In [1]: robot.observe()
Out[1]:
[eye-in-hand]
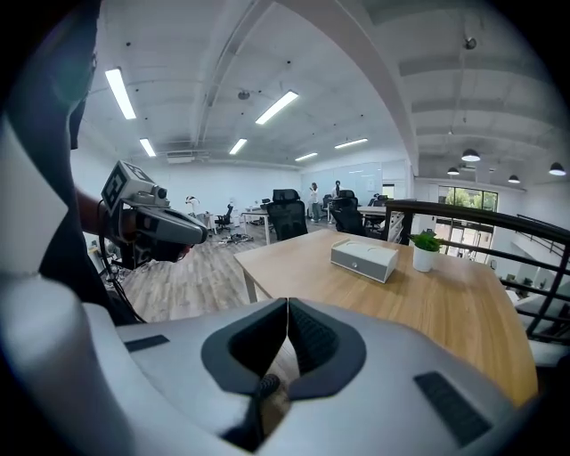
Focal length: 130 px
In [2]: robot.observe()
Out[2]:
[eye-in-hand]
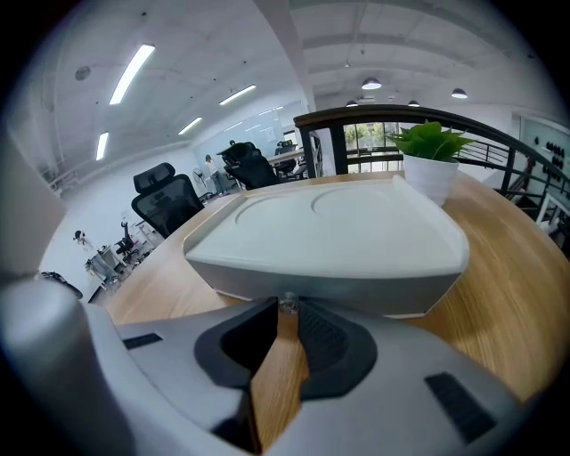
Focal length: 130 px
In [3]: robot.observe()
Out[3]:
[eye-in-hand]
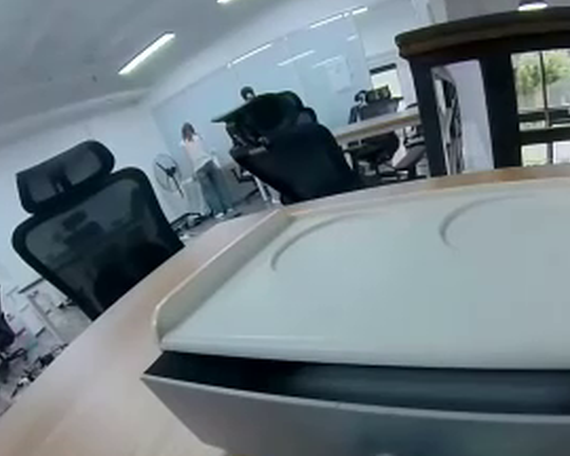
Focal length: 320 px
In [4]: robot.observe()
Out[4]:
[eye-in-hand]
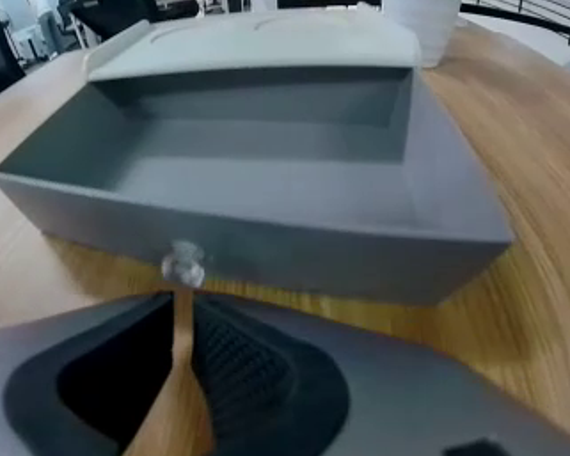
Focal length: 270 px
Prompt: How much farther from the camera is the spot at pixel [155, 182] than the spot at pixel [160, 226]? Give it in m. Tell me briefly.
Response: 0.06 m behind.

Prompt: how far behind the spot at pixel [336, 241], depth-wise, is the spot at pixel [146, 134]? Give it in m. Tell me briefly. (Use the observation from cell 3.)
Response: Looks like 5.68 m.

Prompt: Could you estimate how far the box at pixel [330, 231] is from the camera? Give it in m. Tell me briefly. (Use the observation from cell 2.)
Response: About 0.10 m.

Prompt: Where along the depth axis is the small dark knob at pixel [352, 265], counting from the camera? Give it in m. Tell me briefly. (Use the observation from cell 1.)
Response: Around 0.49 m.

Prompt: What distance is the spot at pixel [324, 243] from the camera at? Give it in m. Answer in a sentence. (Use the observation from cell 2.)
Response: The camera is 0.10 m from the spot at pixel [324, 243].

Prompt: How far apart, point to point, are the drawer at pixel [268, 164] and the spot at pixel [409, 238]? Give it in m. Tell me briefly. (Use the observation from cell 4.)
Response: Somewhere around 0.11 m.

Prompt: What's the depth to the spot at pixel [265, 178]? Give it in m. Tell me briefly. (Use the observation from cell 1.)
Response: 5.71 m from the camera.

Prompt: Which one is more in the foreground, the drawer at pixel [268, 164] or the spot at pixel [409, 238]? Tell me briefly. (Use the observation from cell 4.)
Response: The spot at pixel [409, 238], I think.

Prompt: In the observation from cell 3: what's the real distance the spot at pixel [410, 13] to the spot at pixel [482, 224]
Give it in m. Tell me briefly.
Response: Approximately 5.20 m.

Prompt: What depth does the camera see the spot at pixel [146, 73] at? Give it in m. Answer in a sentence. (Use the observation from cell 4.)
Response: It's 0.15 m away.

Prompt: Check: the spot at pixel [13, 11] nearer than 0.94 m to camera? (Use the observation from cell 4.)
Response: no

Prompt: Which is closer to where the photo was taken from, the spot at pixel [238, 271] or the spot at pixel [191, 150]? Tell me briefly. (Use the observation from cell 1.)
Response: The spot at pixel [238, 271], I think.

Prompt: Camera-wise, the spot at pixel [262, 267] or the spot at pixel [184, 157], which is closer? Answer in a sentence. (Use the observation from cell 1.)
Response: The spot at pixel [262, 267] is closer to the camera.

